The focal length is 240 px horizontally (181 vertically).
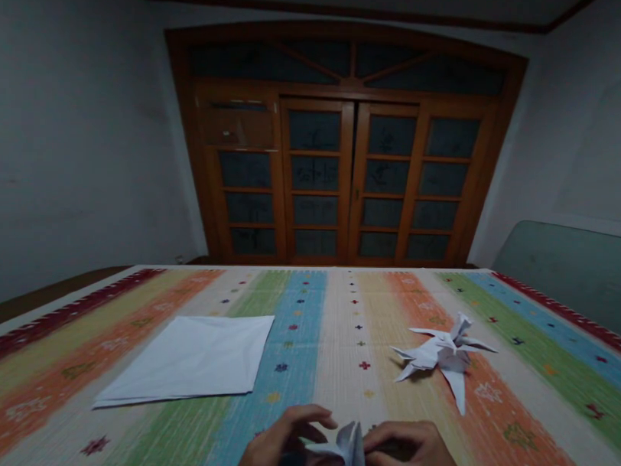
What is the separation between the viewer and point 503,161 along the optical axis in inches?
71.23

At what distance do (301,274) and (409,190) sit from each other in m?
1.72

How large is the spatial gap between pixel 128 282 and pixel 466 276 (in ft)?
3.69

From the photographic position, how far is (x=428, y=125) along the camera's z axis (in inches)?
72.77

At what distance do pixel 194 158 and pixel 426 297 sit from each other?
7.577 ft

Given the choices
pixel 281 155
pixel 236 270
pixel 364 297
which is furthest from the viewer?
pixel 281 155

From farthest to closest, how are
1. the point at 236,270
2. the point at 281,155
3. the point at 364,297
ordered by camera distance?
the point at 281,155, the point at 236,270, the point at 364,297

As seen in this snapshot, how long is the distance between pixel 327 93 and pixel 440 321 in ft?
6.91

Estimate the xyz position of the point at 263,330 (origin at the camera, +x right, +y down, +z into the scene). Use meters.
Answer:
(-0.101, 0.284, 0.535)

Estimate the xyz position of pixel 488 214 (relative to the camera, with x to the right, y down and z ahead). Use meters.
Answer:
(1.696, -0.241, 2.029)

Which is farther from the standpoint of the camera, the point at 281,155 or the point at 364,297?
the point at 281,155

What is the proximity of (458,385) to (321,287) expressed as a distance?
0.46 m

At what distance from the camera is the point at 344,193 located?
213.8cm

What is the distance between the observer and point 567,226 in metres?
1.26

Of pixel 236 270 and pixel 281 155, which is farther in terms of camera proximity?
pixel 281 155

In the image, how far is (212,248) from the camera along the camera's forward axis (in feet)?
8.62

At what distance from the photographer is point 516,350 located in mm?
413

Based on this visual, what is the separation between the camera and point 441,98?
5.880ft

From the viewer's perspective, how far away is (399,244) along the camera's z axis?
236.5 cm

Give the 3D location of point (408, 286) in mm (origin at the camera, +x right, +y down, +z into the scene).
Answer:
(318, 233, 725)

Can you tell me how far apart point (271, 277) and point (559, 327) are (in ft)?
2.72

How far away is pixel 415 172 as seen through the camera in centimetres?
198.7
